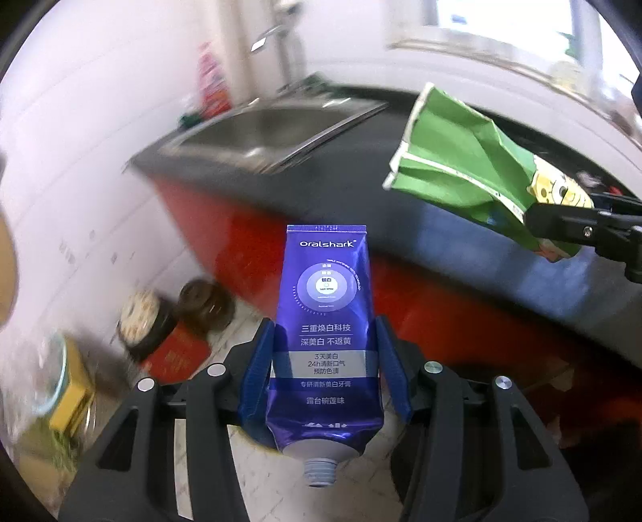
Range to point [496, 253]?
19cm
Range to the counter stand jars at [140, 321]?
67cm
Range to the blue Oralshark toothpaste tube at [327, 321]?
12cm
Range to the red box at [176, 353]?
75cm
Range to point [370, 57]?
48cm
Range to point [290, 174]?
31cm
